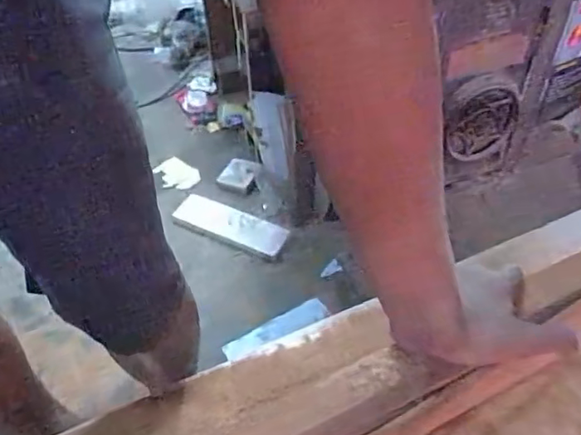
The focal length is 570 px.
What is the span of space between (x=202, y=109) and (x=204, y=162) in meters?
0.15

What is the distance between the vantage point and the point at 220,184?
1.26 metres

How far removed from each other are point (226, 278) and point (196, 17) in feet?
2.71

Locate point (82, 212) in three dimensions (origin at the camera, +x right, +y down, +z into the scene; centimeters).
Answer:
(-17.7, -0.4, 48.4)

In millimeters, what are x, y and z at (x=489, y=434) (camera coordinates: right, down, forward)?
(186, 203, 531)

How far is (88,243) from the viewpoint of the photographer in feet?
1.62

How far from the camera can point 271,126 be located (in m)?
1.06

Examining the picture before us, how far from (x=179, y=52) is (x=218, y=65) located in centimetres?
21.7

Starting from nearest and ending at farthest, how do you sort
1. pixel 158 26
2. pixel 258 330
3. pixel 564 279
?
pixel 564 279 < pixel 258 330 < pixel 158 26

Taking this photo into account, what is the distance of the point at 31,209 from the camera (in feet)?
1.59

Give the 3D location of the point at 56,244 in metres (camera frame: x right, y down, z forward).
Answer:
(-0.204, 0.024, 0.496)

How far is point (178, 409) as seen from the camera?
1.884ft

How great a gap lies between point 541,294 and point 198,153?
0.87m

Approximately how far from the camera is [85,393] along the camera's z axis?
95.3 cm

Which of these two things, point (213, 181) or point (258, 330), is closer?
point (258, 330)

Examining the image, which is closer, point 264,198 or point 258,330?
point 258,330

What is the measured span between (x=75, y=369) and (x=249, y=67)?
24.74 inches

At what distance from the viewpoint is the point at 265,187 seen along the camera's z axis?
1.20 metres

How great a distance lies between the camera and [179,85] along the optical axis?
148.8cm

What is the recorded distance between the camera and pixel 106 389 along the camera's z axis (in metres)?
0.95

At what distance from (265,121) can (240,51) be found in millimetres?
156

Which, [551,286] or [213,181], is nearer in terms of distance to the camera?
[551,286]

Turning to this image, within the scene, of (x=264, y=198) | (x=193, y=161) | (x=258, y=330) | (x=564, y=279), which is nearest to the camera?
(x=564, y=279)
